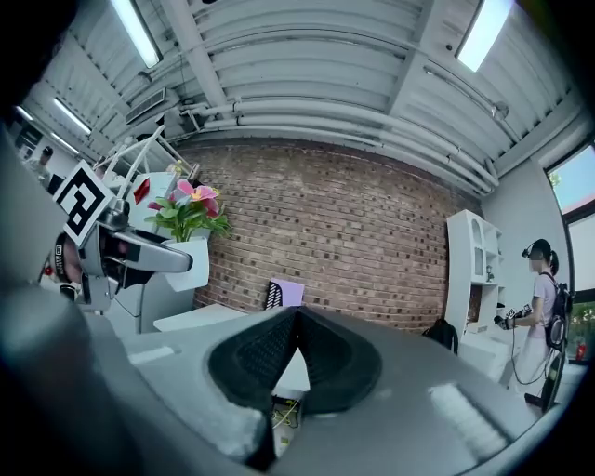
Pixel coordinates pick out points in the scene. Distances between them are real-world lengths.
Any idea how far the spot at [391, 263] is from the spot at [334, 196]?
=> 0.77 metres
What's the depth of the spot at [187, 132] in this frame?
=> 1.37 metres
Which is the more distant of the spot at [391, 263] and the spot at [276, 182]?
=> The spot at [276, 182]
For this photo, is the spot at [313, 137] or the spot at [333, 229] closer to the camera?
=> The spot at [333, 229]
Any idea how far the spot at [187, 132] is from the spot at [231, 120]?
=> 0.83 metres
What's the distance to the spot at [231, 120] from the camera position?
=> 1.20 metres
